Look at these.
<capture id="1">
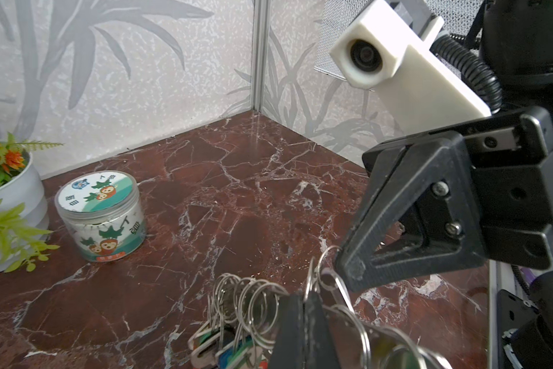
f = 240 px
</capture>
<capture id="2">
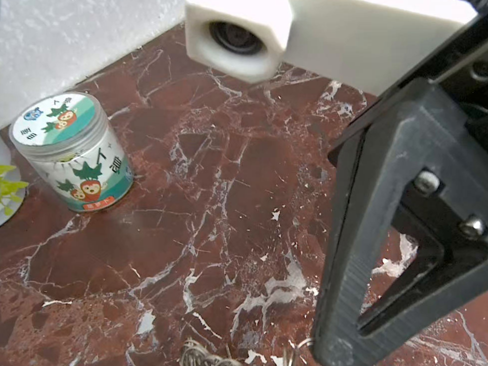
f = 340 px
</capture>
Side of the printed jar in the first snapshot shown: left.
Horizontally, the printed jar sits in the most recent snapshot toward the left.
